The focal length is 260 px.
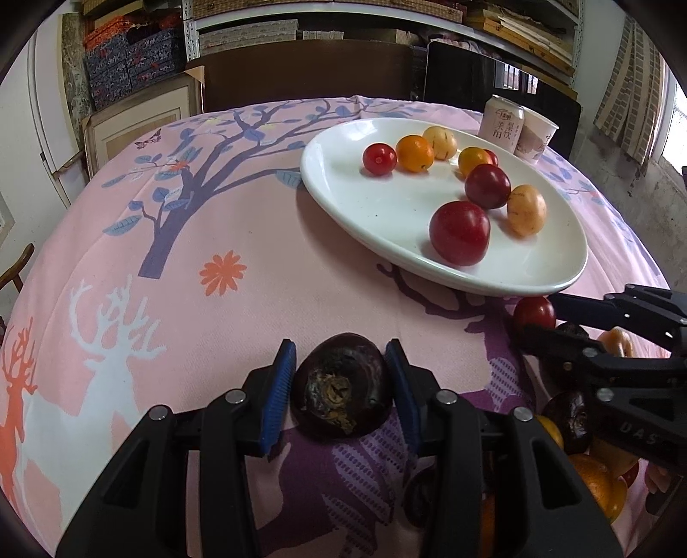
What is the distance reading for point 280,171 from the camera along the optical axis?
22.7 centimetres

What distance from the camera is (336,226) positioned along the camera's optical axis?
0.597ft

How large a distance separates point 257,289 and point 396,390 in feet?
0.314

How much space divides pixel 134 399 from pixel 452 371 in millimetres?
171

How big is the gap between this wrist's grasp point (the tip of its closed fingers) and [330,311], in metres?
0.023

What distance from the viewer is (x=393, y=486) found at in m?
0.088

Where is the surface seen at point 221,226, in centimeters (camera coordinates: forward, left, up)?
(18.1, 8.8, 4.2)

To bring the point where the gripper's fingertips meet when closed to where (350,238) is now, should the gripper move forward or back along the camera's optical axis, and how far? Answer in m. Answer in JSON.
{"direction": "forward", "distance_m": 0.046}

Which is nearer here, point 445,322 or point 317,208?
point 445,322

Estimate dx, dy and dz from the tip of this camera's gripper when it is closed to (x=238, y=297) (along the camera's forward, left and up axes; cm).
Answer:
(1.4, 5.8, 2.6)

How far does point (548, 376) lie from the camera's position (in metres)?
0.116

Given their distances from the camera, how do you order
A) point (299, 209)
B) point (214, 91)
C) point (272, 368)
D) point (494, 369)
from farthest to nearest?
point (214, 91) > point (299, 209) > point (494, 369) > point (272, 368)

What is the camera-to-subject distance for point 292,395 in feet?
0.332

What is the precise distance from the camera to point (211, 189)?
0.699 ft

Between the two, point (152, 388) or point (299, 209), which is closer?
point (152, 388)

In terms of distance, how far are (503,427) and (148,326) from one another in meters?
0.181

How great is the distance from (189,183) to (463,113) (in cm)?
54.3

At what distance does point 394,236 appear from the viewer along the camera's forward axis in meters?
0.170

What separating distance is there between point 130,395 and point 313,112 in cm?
41.4

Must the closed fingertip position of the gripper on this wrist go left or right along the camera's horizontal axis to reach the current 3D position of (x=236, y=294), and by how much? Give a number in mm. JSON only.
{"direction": "left", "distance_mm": 59}

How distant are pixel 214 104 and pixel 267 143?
835 millimetres

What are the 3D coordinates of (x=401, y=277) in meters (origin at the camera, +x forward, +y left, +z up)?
(0.157, -0.037, 0.003)

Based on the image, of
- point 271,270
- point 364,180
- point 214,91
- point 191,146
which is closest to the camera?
point 271,270

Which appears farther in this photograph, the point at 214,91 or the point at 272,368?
the point at 214,91

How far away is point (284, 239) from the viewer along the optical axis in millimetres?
173

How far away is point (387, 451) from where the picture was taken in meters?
0.098

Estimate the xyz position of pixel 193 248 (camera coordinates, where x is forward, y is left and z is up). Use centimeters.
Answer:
(16.8, 10.5, 2.5)
